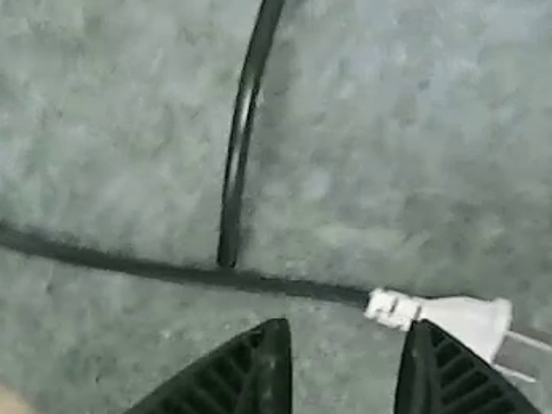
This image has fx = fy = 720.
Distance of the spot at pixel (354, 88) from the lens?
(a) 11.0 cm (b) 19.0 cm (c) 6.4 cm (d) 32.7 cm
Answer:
(b) 19.0 cm
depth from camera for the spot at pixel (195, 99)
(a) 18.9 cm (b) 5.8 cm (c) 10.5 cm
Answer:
(a) 18.9 cm
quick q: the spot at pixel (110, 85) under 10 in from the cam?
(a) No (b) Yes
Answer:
(b) Yes
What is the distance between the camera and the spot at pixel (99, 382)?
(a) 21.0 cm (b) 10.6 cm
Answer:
(a) 21.0 cm
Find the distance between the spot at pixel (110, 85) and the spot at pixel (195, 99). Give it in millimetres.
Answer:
21 mm
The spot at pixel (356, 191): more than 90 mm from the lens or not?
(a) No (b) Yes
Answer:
(b) Yes
